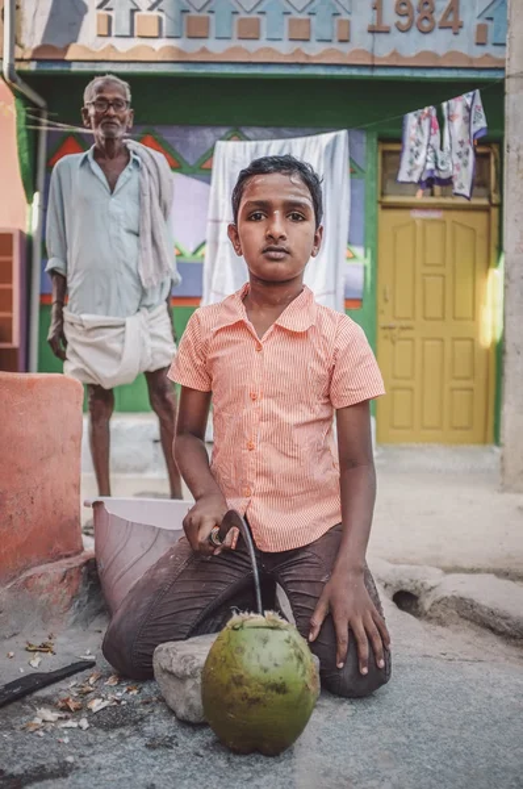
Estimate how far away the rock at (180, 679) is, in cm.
190.5
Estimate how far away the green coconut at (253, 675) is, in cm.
165.6
